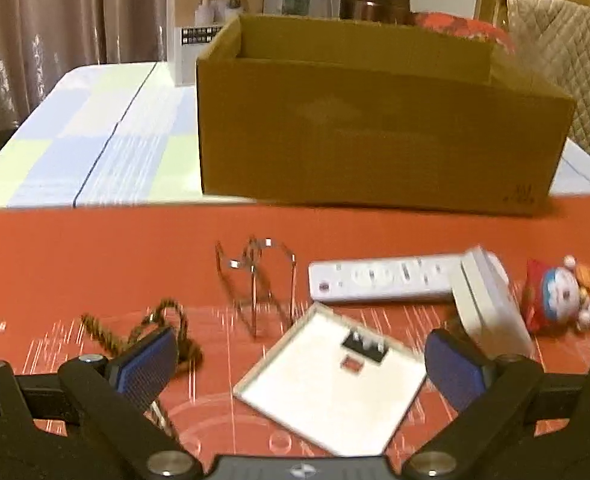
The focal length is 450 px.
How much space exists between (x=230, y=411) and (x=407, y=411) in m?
0.10

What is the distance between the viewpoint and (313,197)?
1.312ft

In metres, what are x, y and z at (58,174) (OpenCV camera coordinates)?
(-0.246, -0.066, 0.417)

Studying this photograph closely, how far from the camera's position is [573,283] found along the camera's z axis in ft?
0.88

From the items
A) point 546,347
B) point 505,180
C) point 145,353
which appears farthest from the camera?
point 505,180

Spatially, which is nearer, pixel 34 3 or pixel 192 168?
pixel 192 168

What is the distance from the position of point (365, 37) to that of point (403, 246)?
28.5 cm

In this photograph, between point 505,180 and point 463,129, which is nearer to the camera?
point 463,129

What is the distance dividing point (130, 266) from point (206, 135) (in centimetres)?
12.5

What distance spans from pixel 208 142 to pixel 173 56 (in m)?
0.33

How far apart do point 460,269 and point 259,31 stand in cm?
38.3

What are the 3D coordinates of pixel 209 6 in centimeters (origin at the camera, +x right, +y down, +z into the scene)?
(-12.2, -32.8, 56.6)

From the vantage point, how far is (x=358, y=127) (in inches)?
13.95

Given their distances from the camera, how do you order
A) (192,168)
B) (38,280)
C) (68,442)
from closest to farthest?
(68,442) < (38,280) < (192,168)

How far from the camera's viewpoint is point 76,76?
26.00 inches

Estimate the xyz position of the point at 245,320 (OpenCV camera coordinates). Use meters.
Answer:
(-0.033, 0.052, 0.290)

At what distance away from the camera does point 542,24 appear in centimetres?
71.1

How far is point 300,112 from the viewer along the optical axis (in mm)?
349

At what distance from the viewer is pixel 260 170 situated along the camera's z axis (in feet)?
1.26

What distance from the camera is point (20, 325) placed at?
263mm

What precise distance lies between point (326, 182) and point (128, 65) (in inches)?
20.22

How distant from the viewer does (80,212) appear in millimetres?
374

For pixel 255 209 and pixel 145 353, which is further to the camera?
pixel 255 209
